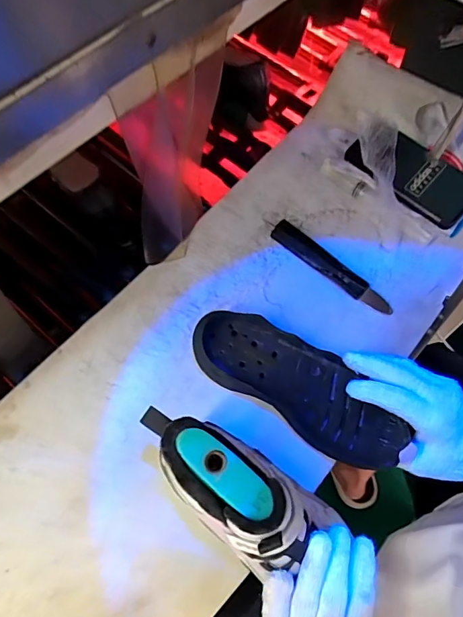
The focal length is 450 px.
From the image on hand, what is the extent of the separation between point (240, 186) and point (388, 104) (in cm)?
22.7

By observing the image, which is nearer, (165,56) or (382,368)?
(165,56)

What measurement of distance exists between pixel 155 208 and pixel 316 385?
25.6cm

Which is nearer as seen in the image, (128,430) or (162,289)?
(128,430)

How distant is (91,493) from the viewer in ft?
1.39

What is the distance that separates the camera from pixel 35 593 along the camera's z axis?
38.7 centimetres

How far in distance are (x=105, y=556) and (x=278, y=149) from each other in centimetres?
53.4

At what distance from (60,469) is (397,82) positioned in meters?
0.62

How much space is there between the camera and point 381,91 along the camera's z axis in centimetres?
61.2

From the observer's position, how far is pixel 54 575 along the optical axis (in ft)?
1.29

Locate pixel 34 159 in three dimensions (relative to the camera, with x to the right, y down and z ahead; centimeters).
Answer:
(-14.1, -10.5, 34.4)

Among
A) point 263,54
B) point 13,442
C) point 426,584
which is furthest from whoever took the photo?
point 263,54

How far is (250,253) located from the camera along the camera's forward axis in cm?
54.8

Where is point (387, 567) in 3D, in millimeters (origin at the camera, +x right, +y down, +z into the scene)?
(156, 259, 411)

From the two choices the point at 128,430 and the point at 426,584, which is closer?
the point at 426,584

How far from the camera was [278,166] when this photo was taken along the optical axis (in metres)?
0.60

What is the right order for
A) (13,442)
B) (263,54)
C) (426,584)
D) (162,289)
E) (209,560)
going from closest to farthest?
1. (426,584)
2. (209,560)
3. (13,442)
4. (162,289)
5. (263,54)

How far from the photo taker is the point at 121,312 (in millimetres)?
512

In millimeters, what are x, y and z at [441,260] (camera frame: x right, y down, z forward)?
(260, -56, 541)

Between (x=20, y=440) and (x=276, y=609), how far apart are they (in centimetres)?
29.3

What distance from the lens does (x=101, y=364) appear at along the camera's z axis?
48.5 cm

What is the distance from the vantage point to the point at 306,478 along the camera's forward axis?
1.400 feet

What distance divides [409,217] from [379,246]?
5.5cm
